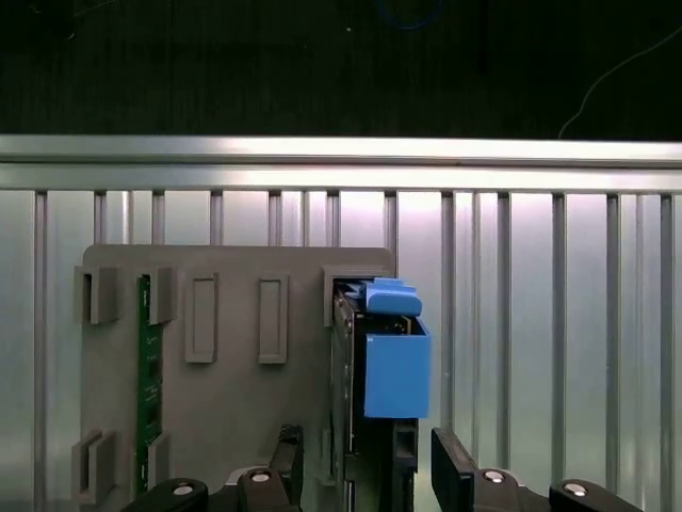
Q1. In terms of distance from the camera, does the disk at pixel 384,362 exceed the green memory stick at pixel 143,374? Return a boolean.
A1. False

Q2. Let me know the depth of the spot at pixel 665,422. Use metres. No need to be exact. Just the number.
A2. 0.30

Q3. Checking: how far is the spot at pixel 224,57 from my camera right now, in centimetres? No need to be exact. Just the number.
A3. 110

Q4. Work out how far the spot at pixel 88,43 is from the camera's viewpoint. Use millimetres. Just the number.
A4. 1089

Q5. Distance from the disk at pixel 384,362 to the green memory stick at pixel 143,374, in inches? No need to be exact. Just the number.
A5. 7

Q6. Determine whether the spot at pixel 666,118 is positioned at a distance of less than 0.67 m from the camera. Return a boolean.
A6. False

